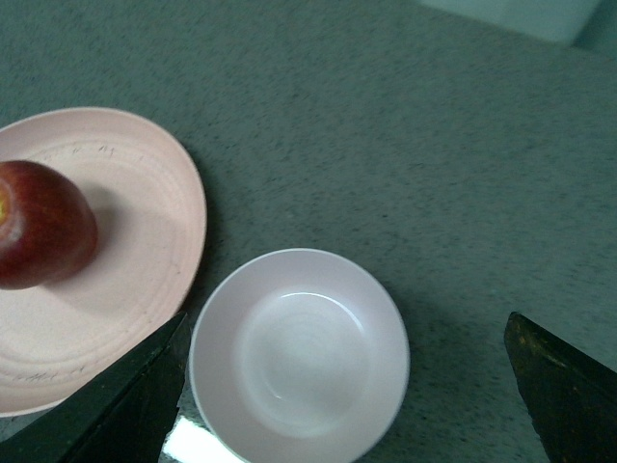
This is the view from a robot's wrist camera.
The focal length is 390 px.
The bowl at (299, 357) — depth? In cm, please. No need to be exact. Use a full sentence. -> The camera depth at the bowl at (299, 357) is 25 cm.
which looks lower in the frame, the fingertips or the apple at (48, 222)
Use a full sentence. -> In the frame, the fingertips appear lower than the apple at (48, 222).
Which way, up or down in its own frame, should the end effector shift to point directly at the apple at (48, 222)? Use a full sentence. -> To aim directly at the apple at (48, 222), the end effector must shift, in its own frame, down.
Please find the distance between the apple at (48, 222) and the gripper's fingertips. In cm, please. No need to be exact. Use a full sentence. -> The gap from the gripper tips to the apple at (48, 222) is around 22 cm.
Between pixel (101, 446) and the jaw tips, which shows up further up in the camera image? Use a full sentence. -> The jaw tips are further up in the camera image.
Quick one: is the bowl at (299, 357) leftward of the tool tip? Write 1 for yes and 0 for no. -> 1
